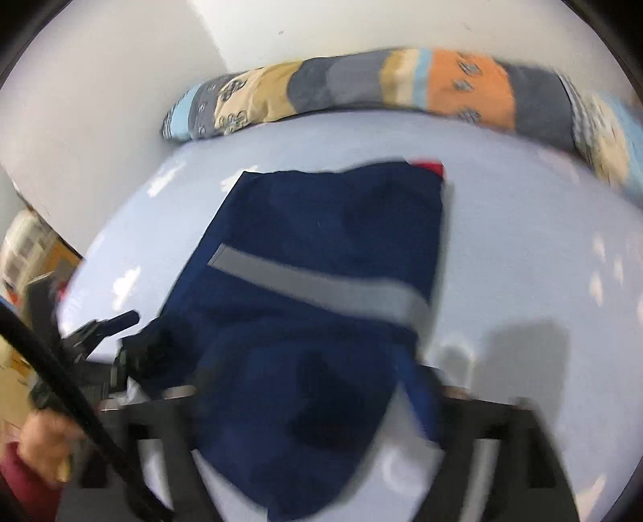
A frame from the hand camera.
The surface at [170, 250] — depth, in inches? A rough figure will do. Maybe 15 in.
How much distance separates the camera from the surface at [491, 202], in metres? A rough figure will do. Approximately 0.24 m.
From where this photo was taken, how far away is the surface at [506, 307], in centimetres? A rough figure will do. The surface at [506, 307] sits about 17 cm away.
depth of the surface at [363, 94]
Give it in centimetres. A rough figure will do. 41 cm.
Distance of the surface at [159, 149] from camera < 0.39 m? nope
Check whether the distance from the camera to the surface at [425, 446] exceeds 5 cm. yep
